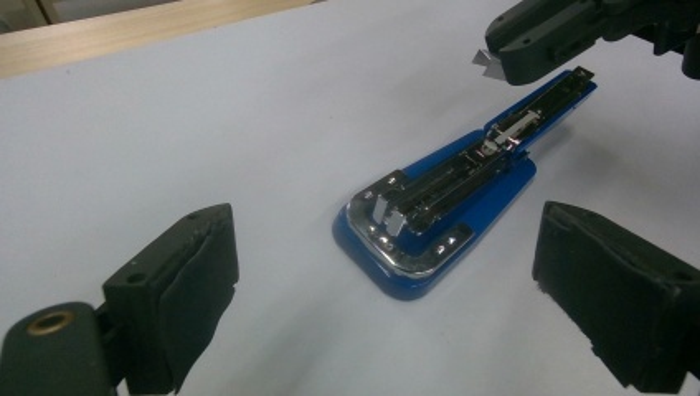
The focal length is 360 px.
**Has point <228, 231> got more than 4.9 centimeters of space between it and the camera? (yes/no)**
yes

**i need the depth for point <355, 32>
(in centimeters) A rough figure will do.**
33 centimeters

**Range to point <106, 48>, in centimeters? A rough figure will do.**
29 centimeters

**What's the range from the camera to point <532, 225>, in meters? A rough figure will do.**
0.21 meters

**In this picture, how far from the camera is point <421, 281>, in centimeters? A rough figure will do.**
16 centimeters

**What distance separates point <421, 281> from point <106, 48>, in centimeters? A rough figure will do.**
31 centimeters

